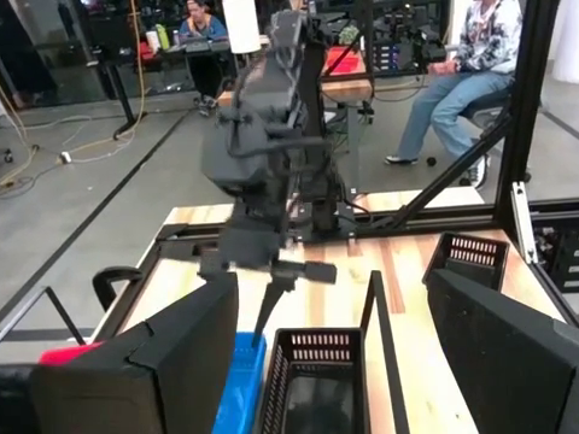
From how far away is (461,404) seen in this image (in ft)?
1.60

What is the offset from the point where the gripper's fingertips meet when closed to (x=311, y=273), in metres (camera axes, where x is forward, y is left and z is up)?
(0.295, -0.011, -0.038)

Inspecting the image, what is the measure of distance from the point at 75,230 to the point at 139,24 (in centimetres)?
243.1

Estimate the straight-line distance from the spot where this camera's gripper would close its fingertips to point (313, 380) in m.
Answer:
0.44

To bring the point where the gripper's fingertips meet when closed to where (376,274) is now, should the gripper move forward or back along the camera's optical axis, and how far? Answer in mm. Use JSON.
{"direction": "forward", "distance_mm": 350}

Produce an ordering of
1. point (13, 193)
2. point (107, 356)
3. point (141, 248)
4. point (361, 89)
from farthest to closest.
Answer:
point (13, 193)
point (141, 248)
point (361, 89)
point (107, 356)

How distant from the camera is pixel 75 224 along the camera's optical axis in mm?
2799

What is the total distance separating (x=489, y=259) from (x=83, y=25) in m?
4.62

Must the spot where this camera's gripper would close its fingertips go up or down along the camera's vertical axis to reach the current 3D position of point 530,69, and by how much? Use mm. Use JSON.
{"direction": "up", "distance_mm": 262}

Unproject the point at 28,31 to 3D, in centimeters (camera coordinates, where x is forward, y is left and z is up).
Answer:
(454.7, 301.6, 214.0)

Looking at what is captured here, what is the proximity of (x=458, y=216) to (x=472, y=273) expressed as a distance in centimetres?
17.9

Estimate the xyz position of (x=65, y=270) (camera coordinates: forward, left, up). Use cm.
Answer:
(232.3, 132.5, -31.8)

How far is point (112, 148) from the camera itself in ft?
13.44

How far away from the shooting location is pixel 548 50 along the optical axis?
616 millimetres

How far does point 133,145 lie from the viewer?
4.13 metres

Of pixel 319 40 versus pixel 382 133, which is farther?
pixel 382 133

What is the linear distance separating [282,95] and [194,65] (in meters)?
4.38

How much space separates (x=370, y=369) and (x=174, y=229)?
55.6cm

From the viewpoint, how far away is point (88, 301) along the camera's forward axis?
2040 millimetres

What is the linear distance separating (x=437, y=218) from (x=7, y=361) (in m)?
1.96

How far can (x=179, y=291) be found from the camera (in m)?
0.75

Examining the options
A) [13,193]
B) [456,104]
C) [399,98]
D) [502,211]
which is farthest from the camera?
[399,98]

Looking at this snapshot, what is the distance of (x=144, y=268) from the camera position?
0.80 metres

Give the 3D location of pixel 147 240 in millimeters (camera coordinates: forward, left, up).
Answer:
(2486, 896, -149)

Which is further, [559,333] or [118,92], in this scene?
[118,92]

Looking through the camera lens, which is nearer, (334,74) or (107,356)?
(107,356)

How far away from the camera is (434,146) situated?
3.07m
